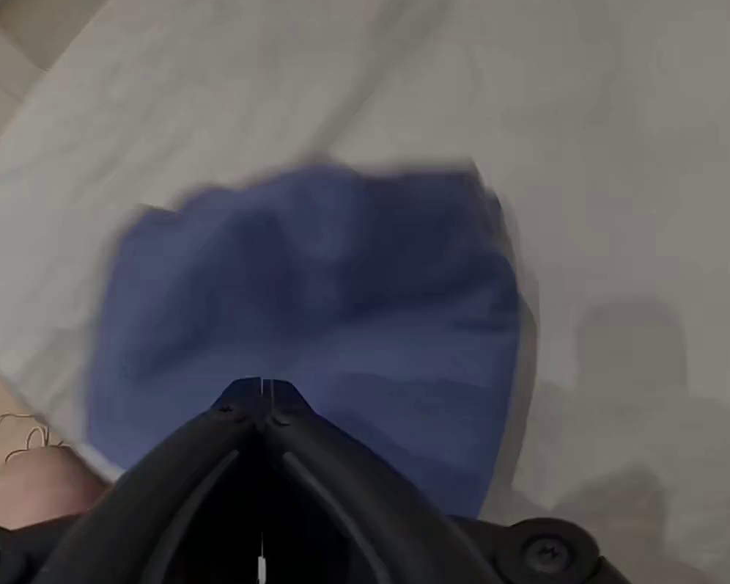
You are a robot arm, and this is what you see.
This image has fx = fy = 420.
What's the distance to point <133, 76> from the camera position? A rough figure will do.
45 centimetres
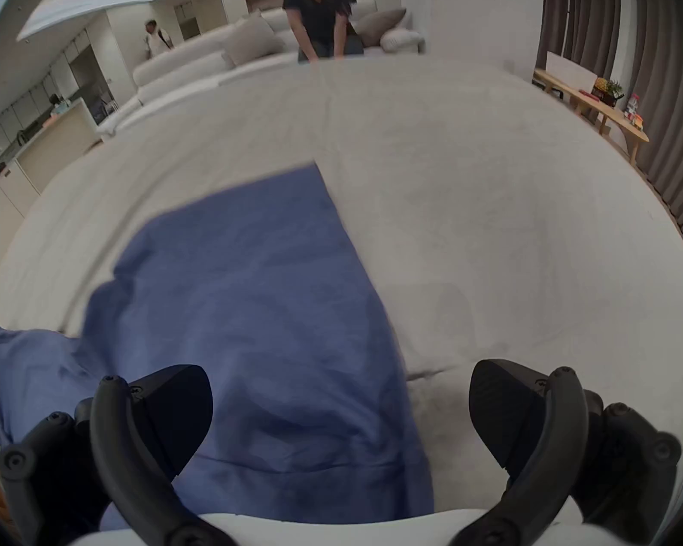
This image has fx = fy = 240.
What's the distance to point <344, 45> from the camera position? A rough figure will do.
91 centimetres
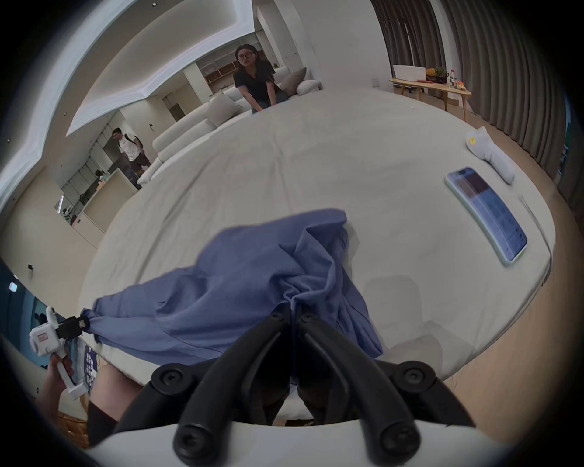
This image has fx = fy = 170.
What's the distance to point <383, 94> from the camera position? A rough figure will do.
44 centimetres
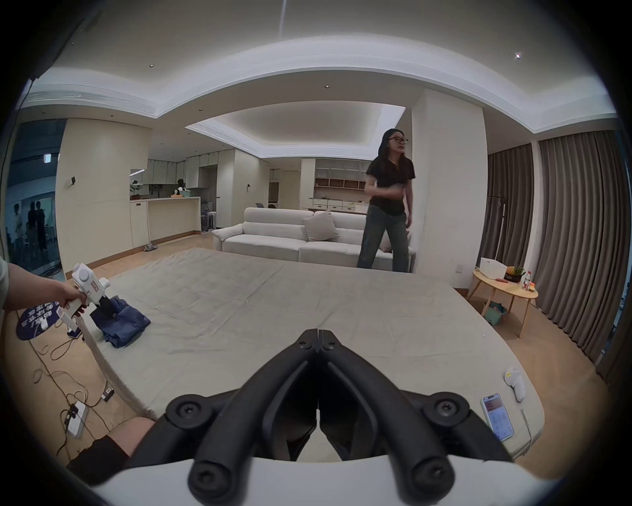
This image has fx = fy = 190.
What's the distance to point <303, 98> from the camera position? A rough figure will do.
200 centimetres
